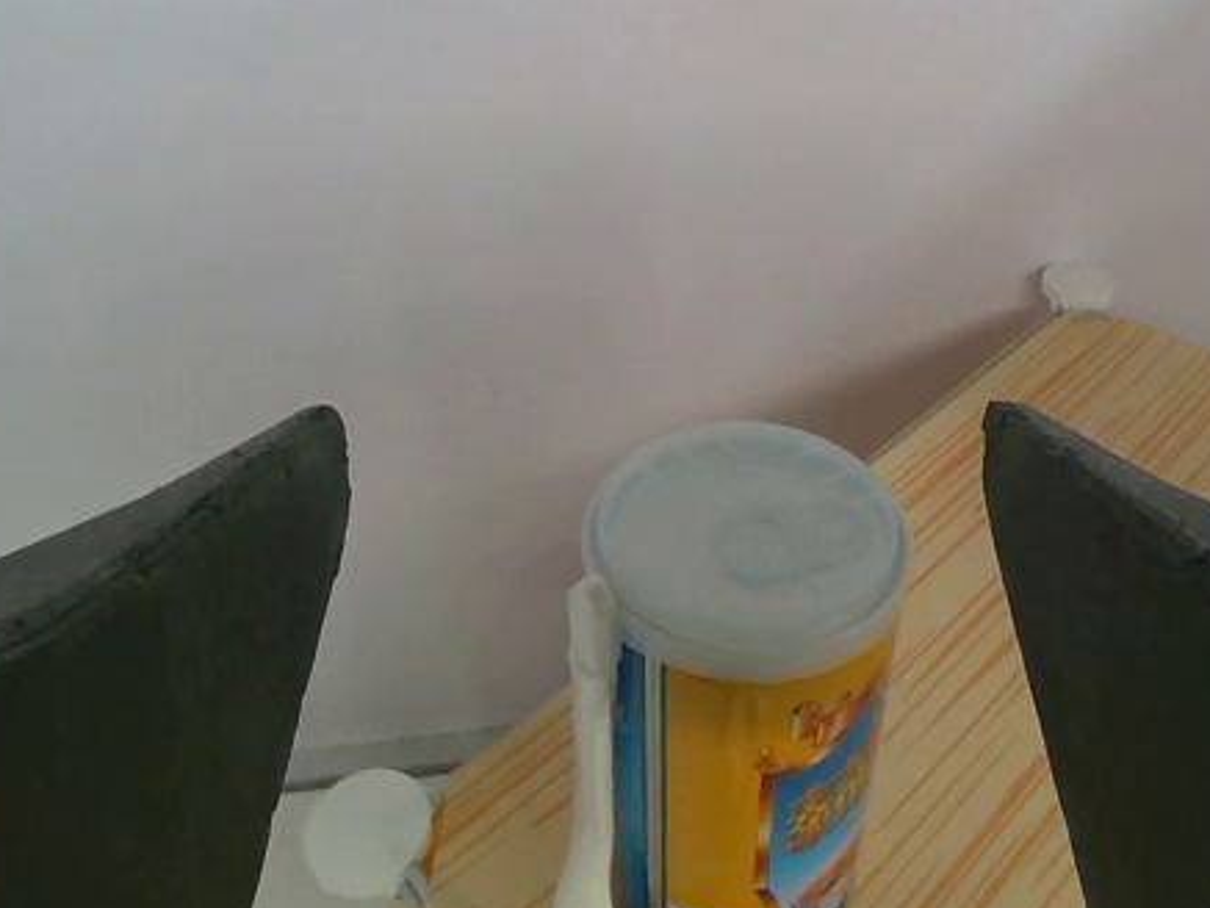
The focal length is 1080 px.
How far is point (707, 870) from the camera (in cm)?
22.9
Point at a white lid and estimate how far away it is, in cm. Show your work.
Location: (746, 543)
Edge pixels: (585, 552), (909, 552)
Size in the image = 909 − 585 = 324 px
Actual size ≈ 6.4 cm
Distance = focal length × actual size / size in the image = 1080 × 6.4 / 324 = 21.3 cm
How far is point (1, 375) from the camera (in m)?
0.487
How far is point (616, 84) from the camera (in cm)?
45.2
